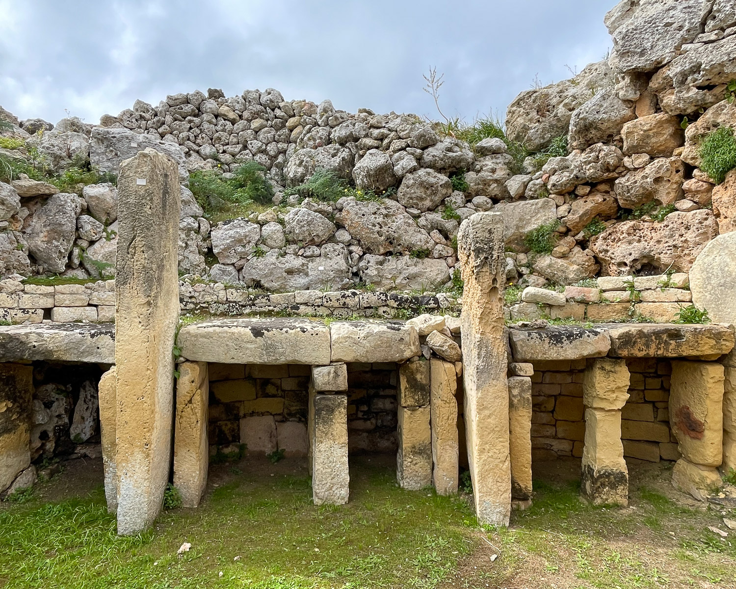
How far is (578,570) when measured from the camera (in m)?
3.36

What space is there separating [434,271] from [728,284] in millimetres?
4801

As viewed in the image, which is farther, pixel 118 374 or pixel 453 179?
pixel 453 179

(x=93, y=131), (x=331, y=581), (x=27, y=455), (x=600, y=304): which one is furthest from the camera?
(x=93, y=131)

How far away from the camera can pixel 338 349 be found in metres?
4.17

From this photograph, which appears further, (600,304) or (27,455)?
(600,304)

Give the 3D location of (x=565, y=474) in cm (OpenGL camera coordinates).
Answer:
(270, -246, -528)

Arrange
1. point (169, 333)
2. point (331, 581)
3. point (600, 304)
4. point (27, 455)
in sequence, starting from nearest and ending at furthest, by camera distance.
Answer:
point (331, 581) < point (169, 333) < point (27, 455) < point (600, 304)

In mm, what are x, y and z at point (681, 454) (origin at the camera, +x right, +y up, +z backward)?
(4094, -2094, -5047)

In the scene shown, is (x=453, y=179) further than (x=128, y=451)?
Yes

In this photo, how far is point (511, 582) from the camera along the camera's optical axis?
3.18 metres

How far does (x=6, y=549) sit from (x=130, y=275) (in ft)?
9.01

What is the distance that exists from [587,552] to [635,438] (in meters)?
2.80

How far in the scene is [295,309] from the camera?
6383mm

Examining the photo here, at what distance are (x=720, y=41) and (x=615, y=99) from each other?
1642 mm

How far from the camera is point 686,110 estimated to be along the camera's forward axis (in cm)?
696

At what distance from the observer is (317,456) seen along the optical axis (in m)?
4.25

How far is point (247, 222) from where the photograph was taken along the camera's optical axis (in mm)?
8617

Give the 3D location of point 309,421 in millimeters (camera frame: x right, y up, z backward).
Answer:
(-754, -1645, -5008)

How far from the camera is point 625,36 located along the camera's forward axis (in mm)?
7477

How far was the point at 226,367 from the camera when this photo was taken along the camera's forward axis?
5711 mm

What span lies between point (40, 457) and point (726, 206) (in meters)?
10.8

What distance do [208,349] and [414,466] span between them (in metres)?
2.71
